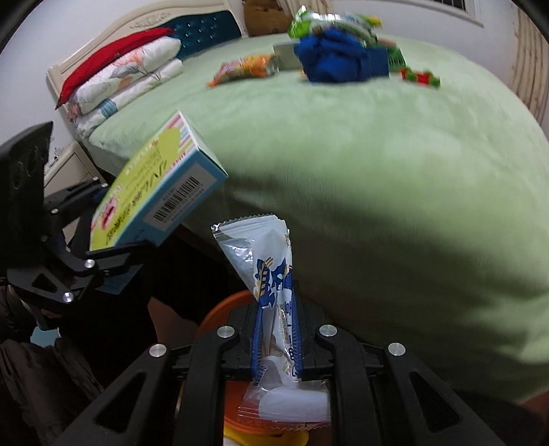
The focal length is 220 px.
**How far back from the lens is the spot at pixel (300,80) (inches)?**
about 11.5in

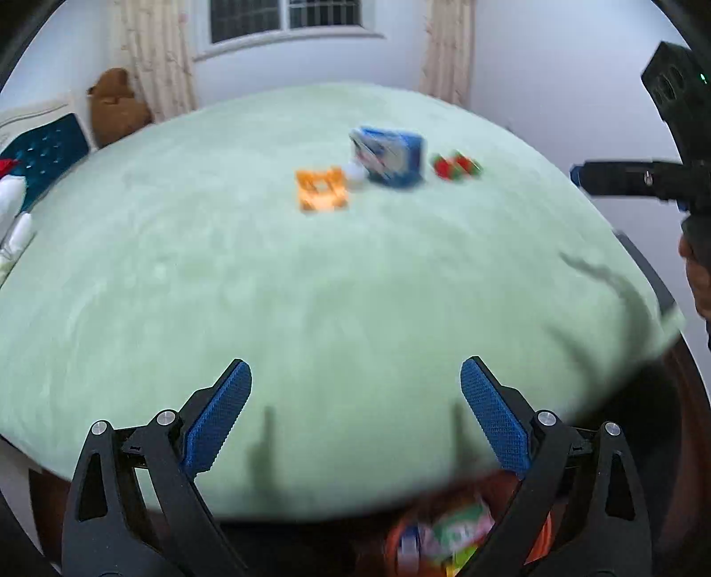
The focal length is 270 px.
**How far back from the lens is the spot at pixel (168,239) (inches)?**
about 9.5in

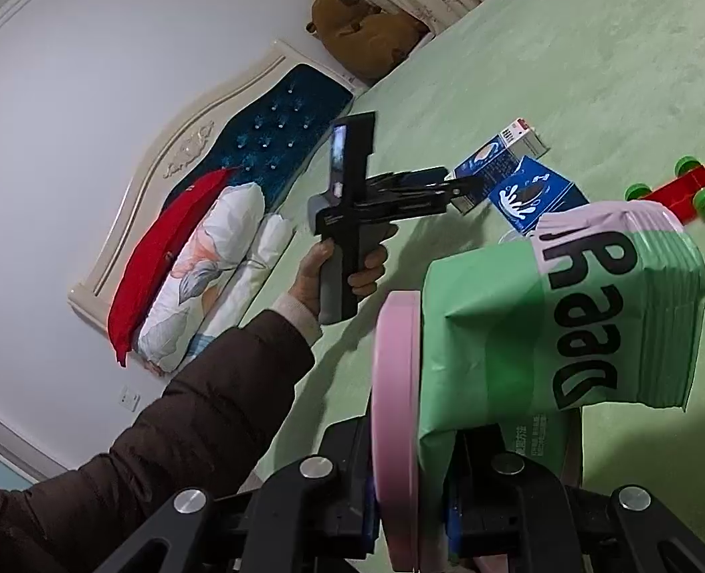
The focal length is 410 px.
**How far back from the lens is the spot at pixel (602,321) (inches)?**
about 3.0in

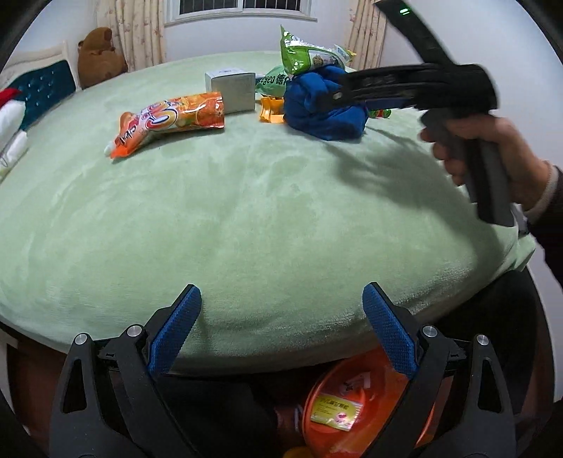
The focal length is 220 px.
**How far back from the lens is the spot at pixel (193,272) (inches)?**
about 4.4in

